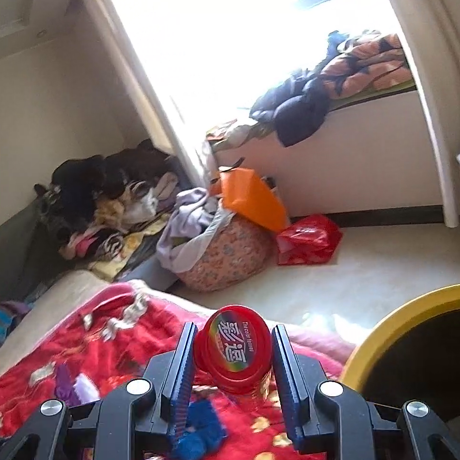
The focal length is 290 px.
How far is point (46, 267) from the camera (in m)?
1.860
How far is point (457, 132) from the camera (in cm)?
75.2
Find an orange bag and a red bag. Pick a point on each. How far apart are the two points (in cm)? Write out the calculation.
Orange bag: pixel (248, 196), depth ≈ 150.0 cm
Red bag: pixel (309, 241), depth ≈ 143.6 cm
Offset in the image plane ≈ 38.4 cm
Depth offset = 150.0 − 143.6 = 6.4 cm
Distance = √(offset in the image plane² + depth offset²) = √(38.4² + 6.4²) = 38.9 cm
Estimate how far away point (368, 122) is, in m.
1.116
